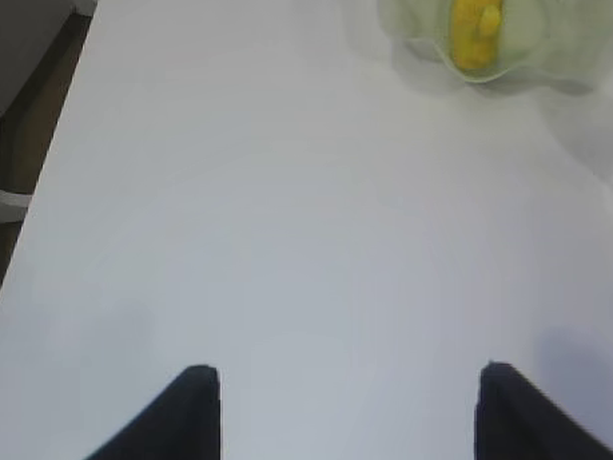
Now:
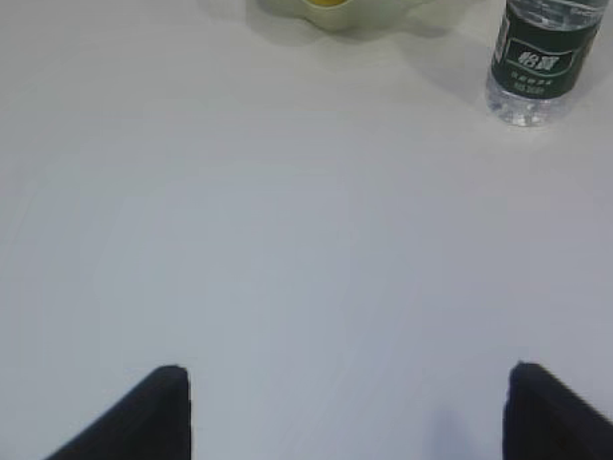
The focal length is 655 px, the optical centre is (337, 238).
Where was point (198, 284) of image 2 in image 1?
[333, 345]
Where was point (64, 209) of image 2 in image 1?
[224, 255]
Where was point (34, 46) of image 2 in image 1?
[199, 77]
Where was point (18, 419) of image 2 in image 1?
hidden
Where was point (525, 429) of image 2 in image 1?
on the gripper
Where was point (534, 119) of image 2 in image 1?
out of view
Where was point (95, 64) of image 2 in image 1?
[252, 103]
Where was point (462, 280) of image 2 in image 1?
[569, 374]
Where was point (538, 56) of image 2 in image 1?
out of view
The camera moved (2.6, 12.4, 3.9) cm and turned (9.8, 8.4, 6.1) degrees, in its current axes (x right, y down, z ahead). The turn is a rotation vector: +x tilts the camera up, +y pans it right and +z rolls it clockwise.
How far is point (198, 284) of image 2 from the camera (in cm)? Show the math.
Same point in image 1: (333, 345)
Lens distortion: small
With the camera's turn undone = (333, 345) rotated by (-9.8, -8.4, -6.1) degrees = (252, 471)
Shift in y = 471 - 284 = 187 px
Pixels from centre = 471 - 238 = 233 px
Depth = (focal length * move down - pixels from centre * move ahead) / shift = (655 * 12.4 - 233 * 3.9) / 187 = (8122 - 908.7) / 187 = 7213.3 / 187 = 38.6 cm
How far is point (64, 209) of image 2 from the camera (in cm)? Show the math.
Same point in image 1: (224, 255)
Lens distortion: small
With the camera's turn undone = (224, 255) rotated by (-9.8, -8.4, -6.1) degrees = (127, 390)
Shift in y = 390 - 209 = 181 px
Pixels from centre = 390 - 238 = 152 px
Depth = (focal length * move down - pixels from centre * move ahead) / shift = (655 * 12.4 - 152 * 3.9) / 181 = (8122 - 592.8) / 181 = 7529.2 / 181 = 41.6 cm
